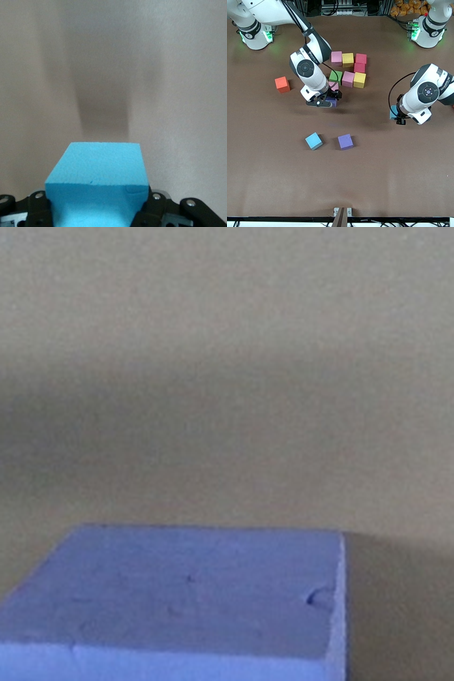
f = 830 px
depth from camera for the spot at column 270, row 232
roughly 16.6 cm

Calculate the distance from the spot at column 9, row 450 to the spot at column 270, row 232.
roughly 7.6 cm

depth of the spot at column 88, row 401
roughly 18.2 cm

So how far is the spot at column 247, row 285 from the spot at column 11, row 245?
roughly 5.2 cm

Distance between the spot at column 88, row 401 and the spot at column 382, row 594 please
roughly 7.6 cm

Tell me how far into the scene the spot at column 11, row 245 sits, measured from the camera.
roughly 17.6 cm

